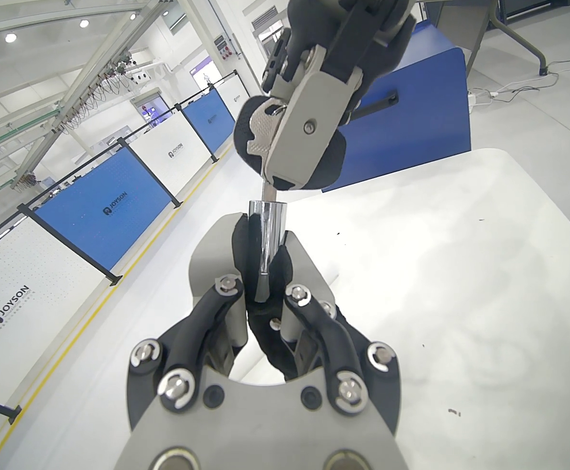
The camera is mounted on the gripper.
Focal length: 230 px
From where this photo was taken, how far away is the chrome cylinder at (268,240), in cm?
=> 10.6 centimetres.
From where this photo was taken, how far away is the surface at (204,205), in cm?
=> 296.5 centimetres.
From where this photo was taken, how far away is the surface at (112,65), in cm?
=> 426.9 centimetres.
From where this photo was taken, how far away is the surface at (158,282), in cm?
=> 204.1 centimetres.
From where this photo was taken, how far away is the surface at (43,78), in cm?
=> 350.8 centimetres.
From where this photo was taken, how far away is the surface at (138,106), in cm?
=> 480.6 centimetres.
